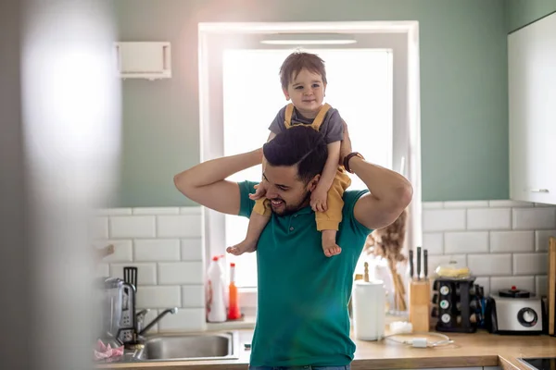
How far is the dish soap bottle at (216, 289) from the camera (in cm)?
270.9
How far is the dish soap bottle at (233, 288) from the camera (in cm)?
275.0
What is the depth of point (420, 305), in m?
2.590
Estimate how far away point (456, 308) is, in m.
2.584
